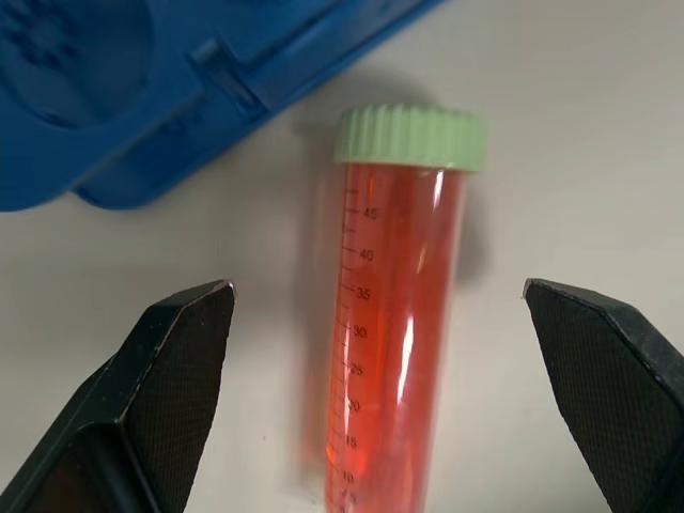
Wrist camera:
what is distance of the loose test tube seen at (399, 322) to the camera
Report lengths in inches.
The loose test tube seen at (399, 322) is at a depth of 3.7 inches.
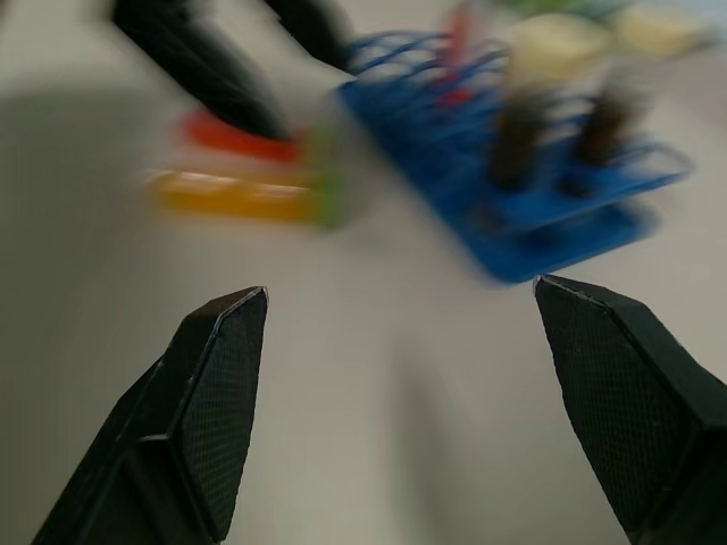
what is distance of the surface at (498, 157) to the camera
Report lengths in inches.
The surface at (498, 157) is at a depth of 9.1 inches.
